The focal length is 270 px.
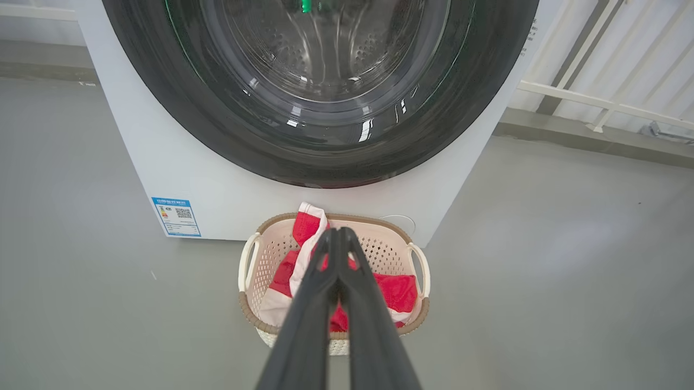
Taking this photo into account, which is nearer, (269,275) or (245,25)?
(245,25)

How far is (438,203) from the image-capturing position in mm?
546

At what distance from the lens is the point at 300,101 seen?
437mm

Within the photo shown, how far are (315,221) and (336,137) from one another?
16.8 cm

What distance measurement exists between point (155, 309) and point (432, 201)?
564 mm

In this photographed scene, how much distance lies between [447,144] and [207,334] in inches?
20.84

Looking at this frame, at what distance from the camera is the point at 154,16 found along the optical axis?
0.280 metres

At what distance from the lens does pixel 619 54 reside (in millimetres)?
1102

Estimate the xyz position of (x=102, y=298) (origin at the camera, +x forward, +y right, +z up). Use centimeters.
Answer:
(44.8, -43.9, -16.6)

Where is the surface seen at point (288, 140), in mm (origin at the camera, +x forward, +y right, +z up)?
(440, -99, 111)

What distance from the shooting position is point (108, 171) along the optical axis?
654 mm

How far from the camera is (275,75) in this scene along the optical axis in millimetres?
414

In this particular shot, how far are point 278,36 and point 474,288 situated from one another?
0.696 m

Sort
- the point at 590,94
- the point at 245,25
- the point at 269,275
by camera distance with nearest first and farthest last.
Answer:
the point at 245,25
the point at 269,275
the point at 590,94

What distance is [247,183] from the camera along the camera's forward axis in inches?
18.93

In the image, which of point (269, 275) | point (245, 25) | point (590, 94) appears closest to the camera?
point (245, 25)

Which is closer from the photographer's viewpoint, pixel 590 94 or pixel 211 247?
pixel 211 247

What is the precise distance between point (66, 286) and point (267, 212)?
381 millimetres

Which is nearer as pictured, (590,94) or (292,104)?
(292,104)

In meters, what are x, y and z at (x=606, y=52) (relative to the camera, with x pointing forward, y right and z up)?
(1.126, 1.193, 0.707)

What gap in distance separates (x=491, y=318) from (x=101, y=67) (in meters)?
0.861

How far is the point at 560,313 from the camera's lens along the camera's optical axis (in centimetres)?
67.6

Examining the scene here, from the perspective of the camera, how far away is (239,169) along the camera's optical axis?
0.460m
